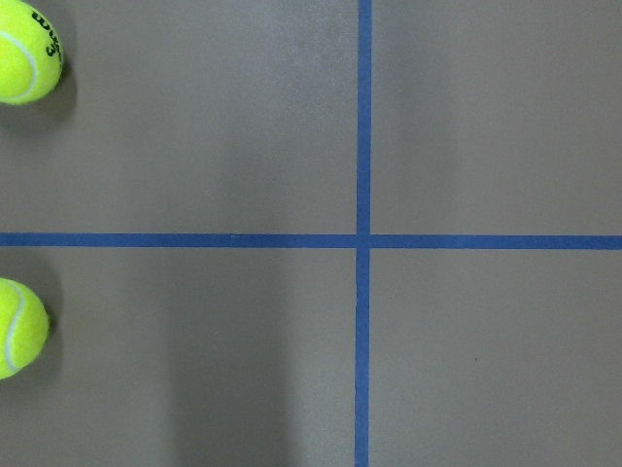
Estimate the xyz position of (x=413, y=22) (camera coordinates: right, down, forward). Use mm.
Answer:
(76, -154, 331)

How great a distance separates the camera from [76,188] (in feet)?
1.108

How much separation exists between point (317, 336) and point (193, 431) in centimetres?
11.6

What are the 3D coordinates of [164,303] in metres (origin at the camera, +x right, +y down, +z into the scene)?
(-0.109, 0.053, 0.335)

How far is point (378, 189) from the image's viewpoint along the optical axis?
0.330m

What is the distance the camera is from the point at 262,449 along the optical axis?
0.331 metres

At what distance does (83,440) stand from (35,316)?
10.7cm

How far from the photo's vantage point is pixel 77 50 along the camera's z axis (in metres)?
0.337

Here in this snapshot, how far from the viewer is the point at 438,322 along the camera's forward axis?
32.8 cm

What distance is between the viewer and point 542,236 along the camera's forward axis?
0.326 metres

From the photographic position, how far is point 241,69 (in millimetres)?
335

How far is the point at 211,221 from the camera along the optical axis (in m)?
0.334

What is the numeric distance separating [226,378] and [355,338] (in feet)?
0.328

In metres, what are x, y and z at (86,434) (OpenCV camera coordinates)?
(-0.169, 0.152, 0.335)

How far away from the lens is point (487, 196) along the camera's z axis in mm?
328

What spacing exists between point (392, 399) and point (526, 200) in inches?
6.88

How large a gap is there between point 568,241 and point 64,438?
40.1 cm

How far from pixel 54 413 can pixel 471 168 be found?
36.0 cm
